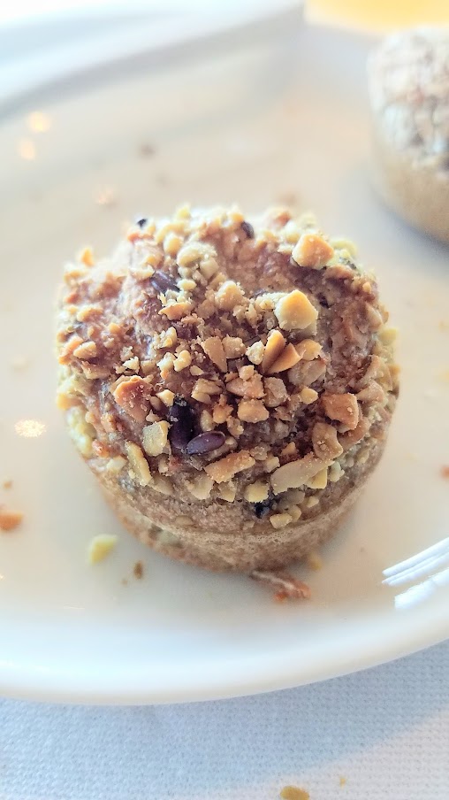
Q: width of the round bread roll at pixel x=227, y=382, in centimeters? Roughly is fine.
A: About 5 centimetres.
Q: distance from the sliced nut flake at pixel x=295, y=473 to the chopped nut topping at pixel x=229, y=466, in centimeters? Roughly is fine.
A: About 1 centimetre.
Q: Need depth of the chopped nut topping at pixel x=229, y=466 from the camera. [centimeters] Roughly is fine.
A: About 15 centimetres.
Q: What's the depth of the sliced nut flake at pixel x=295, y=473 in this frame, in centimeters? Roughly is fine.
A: About 15 centimetres.
